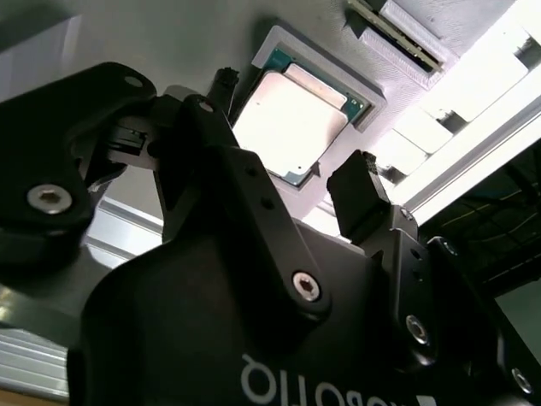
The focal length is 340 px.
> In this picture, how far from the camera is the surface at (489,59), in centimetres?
15.0 centimetres
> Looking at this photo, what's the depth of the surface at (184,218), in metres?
0.105 metres
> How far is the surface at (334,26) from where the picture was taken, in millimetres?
136 millimetres
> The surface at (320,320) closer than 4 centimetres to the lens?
no
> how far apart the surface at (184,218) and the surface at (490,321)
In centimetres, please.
9.4 centimetres
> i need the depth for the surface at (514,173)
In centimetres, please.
93.1 centimetres
